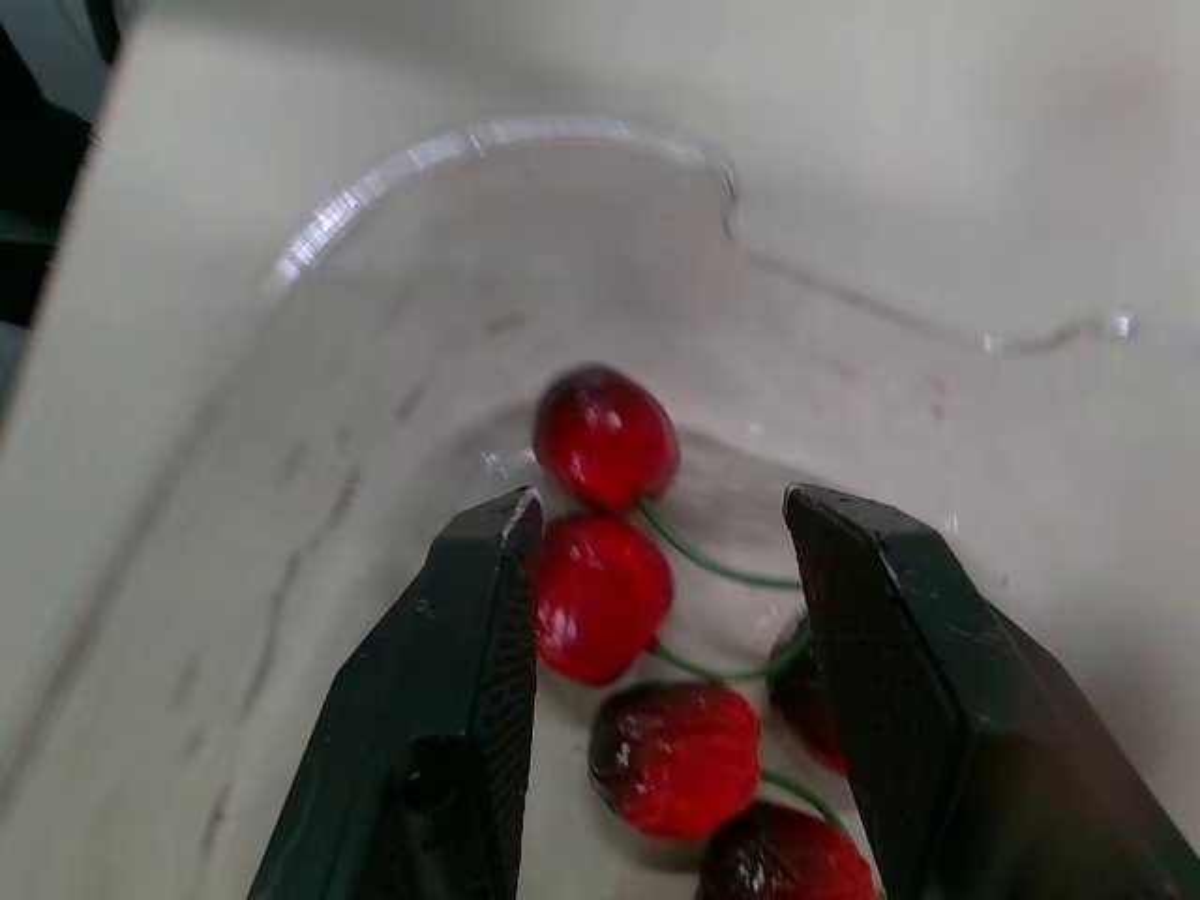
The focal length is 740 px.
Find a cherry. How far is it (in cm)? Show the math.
Position in the image: (606, 441)
Endpoints: (551, 385), (659, 493)
Size in the image = sqrt((659 - 551)^2 + (493 - 385)^2) = 153 px
True size ≈ 3.2 cm
Depth = focal length * true size / size in the image = 740 * 3.2 / 153 = 15.5 cm
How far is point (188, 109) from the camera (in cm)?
18.0
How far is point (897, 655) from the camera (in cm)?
6.6
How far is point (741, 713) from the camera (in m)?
0.14
